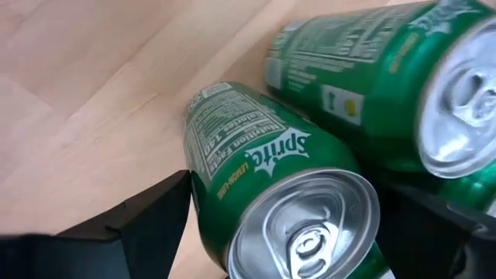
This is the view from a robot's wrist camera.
Tell me the distance from the camera to the green can at (270, 193). [centimetres] Reply in plain English.
The green can at (270, 193) is at a depth of 7.4 centimeters.
